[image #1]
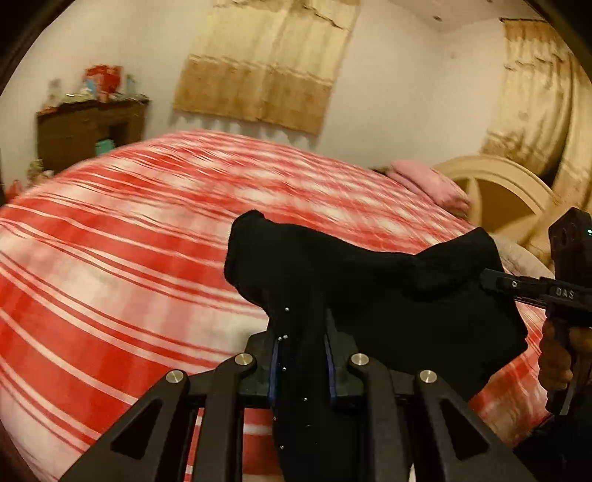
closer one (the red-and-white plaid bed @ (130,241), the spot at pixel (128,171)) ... red-and-white plaid bed @ (130,241)
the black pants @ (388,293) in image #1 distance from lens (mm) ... 164
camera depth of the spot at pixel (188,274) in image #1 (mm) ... 219
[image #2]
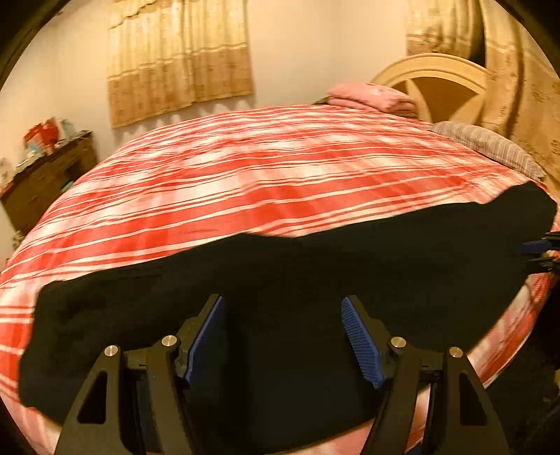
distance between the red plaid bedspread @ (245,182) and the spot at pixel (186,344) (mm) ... 267
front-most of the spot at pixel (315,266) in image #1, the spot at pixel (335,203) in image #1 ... spot at pixel (315,266) in image #1
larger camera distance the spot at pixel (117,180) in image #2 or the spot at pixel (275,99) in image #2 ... spot at pixel (275,99) in image #2
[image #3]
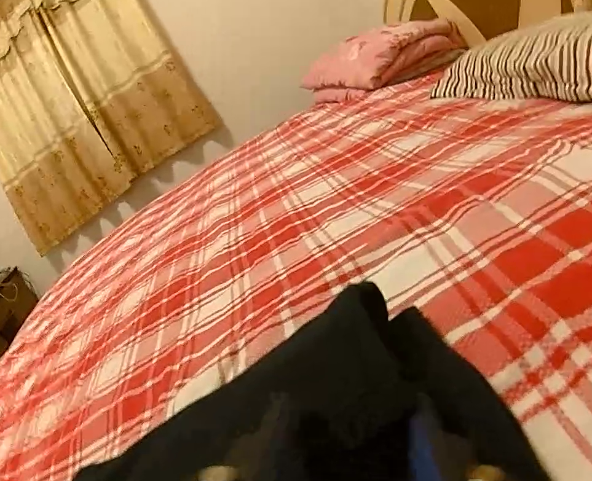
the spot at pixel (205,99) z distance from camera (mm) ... 2274
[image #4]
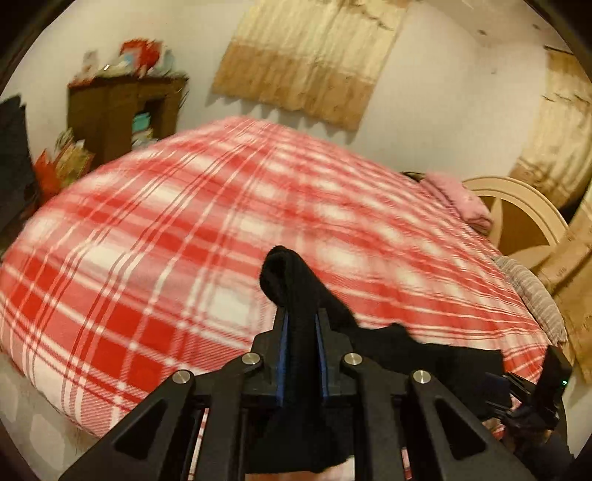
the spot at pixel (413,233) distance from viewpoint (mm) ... 632
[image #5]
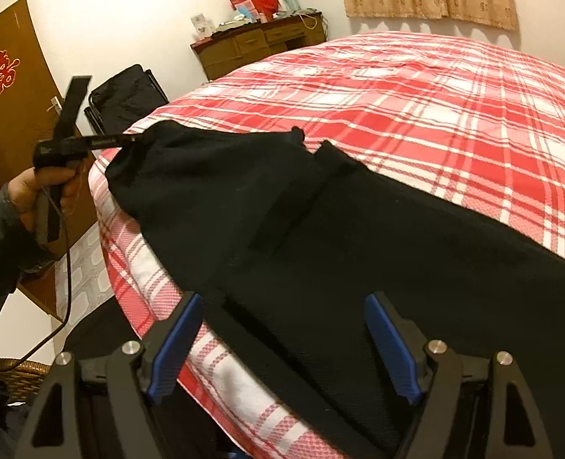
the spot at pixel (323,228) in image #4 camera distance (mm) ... 451
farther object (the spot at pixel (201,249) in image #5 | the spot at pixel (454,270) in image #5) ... spot at pixel (201,249) in image #5
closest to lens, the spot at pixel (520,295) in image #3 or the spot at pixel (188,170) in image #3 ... spot at pixel (520,295) in image #3
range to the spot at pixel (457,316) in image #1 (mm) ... 160
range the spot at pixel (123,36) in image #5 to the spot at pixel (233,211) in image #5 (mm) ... 2285
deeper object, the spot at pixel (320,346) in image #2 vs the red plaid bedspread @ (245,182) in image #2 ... red plaid bedspread @ (245,182) in image #2
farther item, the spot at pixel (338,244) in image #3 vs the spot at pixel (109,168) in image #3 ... spot at pixel (109,168) in image #3
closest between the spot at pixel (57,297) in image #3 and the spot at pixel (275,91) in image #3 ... spot at pixel (57,297) in image #3
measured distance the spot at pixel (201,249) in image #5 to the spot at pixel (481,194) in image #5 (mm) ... 219
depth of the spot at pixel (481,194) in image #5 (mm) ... 146
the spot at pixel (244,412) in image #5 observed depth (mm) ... 124
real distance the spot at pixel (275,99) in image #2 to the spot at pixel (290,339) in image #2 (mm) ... 2495
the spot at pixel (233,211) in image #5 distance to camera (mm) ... 200
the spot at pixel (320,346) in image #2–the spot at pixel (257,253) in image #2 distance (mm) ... 81
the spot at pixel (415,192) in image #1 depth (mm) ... 1294
